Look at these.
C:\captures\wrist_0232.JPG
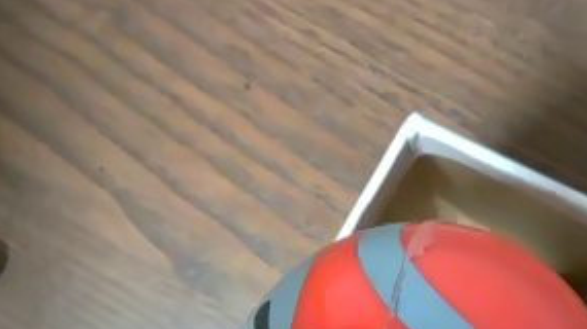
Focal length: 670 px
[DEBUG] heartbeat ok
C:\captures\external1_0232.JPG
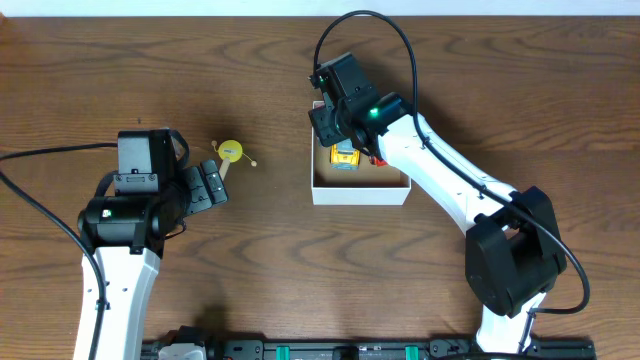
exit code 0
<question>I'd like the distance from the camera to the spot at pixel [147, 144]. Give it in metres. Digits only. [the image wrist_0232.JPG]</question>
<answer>0.246</answer>
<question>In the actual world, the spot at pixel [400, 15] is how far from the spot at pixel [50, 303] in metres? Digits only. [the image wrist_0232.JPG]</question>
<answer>0.155</answer>
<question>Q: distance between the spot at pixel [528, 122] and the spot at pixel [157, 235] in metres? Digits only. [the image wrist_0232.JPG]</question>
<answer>0.131</answer>
